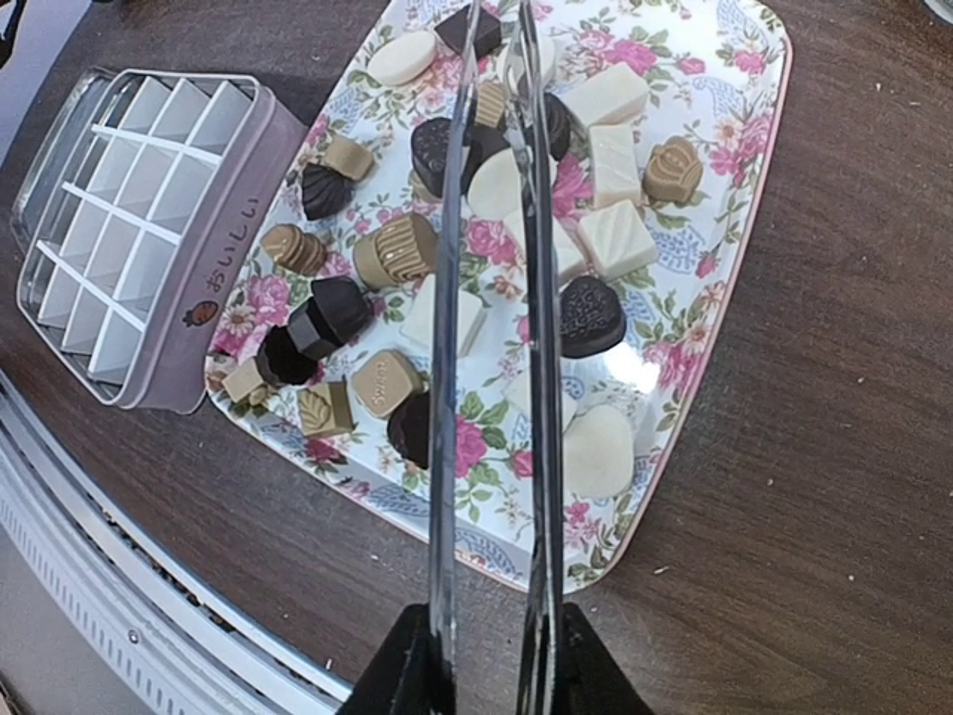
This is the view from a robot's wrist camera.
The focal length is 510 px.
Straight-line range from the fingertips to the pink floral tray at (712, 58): 0.256 meters.
